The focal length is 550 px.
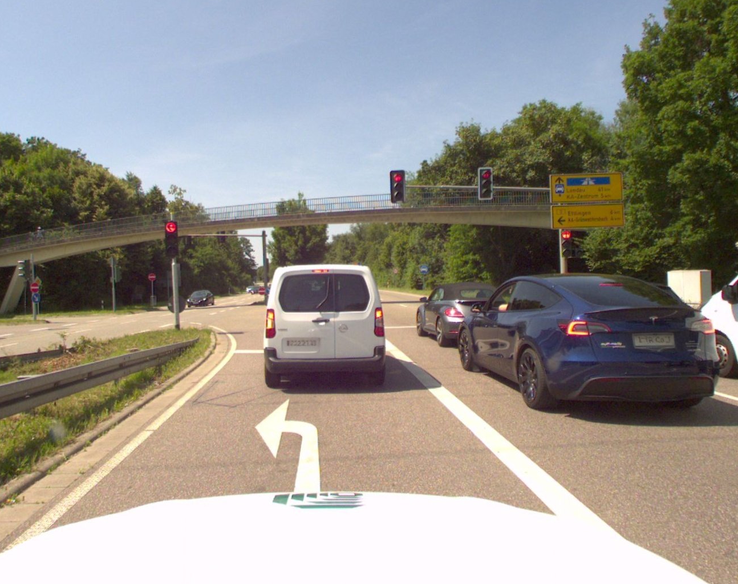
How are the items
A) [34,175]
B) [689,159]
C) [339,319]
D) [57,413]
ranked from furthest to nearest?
1. [34,175]
2. [689,159]
3. [339,319]
4. [57,413]

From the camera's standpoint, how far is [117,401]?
647cm

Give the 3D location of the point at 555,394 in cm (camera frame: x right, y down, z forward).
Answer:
(203, 112, 646)

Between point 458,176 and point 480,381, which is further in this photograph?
point 458,176

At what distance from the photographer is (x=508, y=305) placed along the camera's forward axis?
8199 millimetres

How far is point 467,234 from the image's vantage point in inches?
2001

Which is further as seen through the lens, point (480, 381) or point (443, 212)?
point (443, 212)

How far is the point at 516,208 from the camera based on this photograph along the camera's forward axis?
3532 centimetres

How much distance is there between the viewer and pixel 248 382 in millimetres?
8497

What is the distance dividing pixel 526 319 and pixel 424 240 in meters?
54.1

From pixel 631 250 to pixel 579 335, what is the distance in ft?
92.4

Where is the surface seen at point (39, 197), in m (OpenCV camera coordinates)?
(-34.20, -9.67, 53.59)

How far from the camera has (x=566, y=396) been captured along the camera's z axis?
635 cm

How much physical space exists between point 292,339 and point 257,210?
107 feet

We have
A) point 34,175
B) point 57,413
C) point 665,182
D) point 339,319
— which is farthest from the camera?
point 34,175

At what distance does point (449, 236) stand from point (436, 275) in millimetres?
4584

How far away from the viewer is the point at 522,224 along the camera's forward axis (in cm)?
3637

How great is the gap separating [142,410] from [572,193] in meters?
22.0

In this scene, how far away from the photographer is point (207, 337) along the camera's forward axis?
14974 millimetres

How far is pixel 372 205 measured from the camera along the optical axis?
3740 centimetres

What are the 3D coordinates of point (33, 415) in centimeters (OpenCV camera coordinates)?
(-357, 129, 553)

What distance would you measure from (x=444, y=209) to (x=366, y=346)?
96.7 feet

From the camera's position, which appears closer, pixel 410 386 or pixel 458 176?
pixel 410 386
